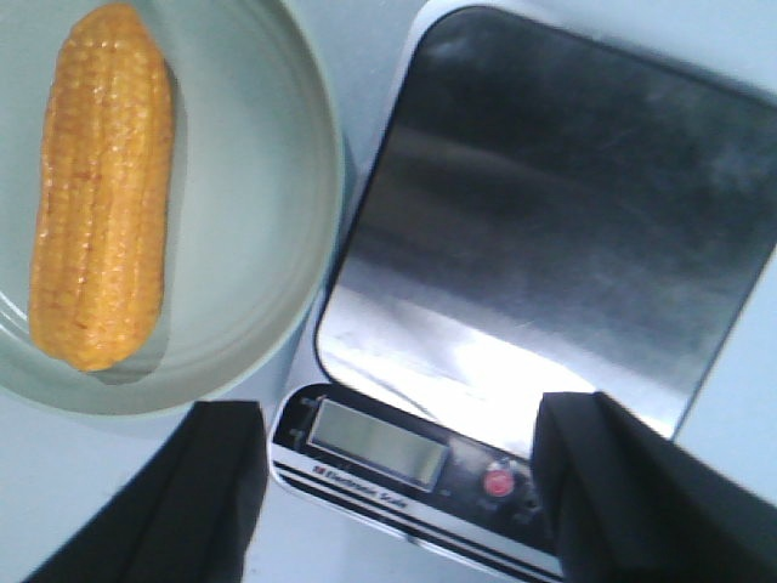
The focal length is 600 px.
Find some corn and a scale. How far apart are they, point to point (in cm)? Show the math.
Corn: at (98, 254), depth ≈ 22.0 cm
Scale: at (565, 225), depth ≈ 20.6 cm
Offset in the image plane ≈ 16.7 cm
Depth offset = 22.0 - 20.6 = 1.4 cm
Distance = sqrt(offset in the image plane^2 + depth offset^2) = sqrt(16.7^2 + 1.4^2) = 16.8 cm
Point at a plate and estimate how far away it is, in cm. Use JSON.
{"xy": [257, 157], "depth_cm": 24.4}
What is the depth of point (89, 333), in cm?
22.4
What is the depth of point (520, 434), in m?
0.22
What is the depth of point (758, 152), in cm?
19.6
